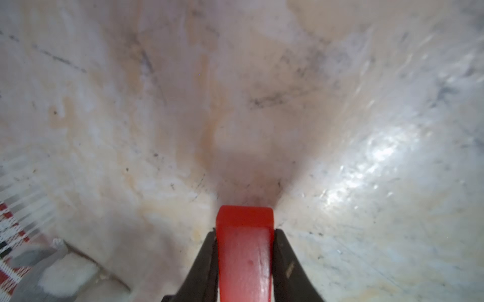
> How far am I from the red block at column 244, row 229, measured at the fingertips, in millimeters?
18mm.
